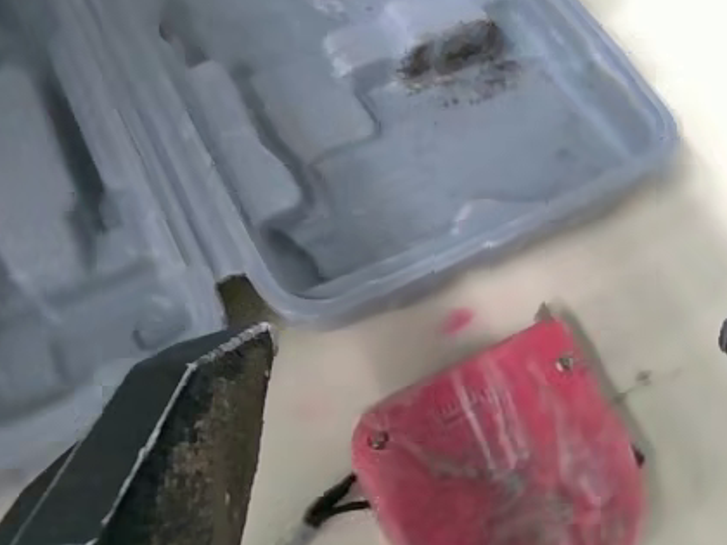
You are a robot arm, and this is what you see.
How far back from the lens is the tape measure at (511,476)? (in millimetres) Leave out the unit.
146
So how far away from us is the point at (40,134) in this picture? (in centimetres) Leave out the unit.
19.4
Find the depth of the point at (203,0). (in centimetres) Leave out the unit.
22.0
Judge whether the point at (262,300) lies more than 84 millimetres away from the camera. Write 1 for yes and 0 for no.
1
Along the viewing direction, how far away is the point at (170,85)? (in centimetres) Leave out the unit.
19.2
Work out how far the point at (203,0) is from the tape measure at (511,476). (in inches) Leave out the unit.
6.6
